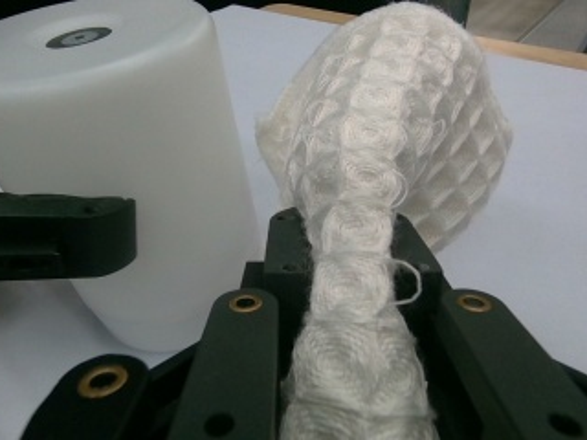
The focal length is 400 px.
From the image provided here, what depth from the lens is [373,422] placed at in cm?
5.8

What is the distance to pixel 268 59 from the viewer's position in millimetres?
403

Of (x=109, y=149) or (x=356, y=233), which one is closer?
(x=356, y=233)

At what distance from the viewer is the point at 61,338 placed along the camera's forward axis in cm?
18.8

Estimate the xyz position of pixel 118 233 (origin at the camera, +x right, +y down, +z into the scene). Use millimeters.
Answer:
(-54, 4, 125)

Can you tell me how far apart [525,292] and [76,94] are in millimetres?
192

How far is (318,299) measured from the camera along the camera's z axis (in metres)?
0.071

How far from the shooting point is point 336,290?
7.0 cm

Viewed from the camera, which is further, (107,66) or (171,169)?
(171,169)

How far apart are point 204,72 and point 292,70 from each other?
0.877ft

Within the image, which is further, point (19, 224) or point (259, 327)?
point (19, 224)

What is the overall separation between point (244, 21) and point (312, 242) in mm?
495

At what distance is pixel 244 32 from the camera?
18.57 inches

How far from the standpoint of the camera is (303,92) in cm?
12.8

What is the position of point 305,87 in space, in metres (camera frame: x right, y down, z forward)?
(0.004, -0.042, 0.127)

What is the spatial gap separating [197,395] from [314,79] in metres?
0.096

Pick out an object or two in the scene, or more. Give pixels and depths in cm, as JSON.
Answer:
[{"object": "cylinder", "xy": [99, 138], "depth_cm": 11.7}, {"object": "cloth", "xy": [375, 184], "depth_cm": 8.3}]

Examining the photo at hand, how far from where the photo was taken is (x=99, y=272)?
12.7 centimetres
